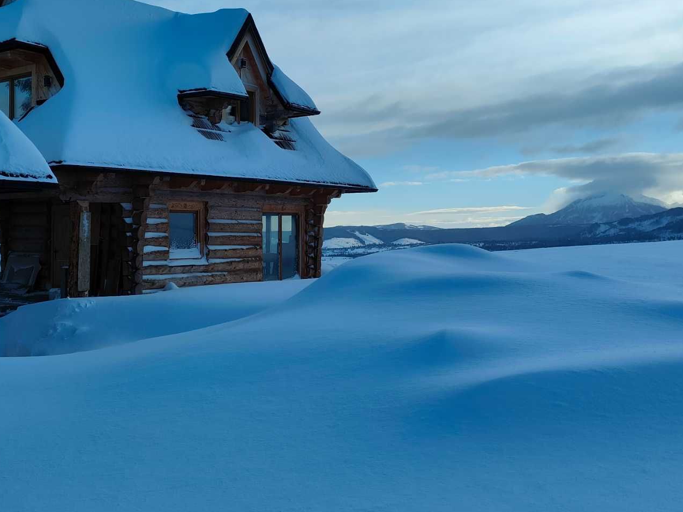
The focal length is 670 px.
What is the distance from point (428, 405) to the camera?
14.6 ft

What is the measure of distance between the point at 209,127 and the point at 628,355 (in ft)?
41.4

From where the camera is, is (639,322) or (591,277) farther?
(591,277)

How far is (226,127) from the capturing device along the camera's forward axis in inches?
653

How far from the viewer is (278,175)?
16342 mm

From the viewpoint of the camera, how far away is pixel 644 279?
33.5 feet

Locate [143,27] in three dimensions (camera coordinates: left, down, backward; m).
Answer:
(5.27, -6.09, -16.99)

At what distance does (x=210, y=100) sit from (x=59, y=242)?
5.13m

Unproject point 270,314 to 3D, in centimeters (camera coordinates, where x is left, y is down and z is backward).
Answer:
(83, 68, -777)

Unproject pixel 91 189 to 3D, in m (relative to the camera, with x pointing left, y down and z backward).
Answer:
(5.09, -1.34, -13.15)

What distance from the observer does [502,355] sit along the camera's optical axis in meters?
5.34

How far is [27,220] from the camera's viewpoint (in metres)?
16.6

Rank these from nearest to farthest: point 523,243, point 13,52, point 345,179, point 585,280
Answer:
point 585,280, point 13,52, point 345,179, point 523,243

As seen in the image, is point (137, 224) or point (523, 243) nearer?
point (137, 224)

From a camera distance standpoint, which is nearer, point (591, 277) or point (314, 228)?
point (591, 277)

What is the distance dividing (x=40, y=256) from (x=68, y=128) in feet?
16.2

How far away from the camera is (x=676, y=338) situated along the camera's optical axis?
588 centimetres

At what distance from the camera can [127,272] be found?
47.1 feet

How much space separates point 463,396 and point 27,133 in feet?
37.9

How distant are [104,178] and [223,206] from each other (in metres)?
3.43

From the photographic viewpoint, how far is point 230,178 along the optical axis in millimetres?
14905

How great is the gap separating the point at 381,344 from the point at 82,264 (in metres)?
9.61

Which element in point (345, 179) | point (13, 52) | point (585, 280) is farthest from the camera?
point (345, 179)
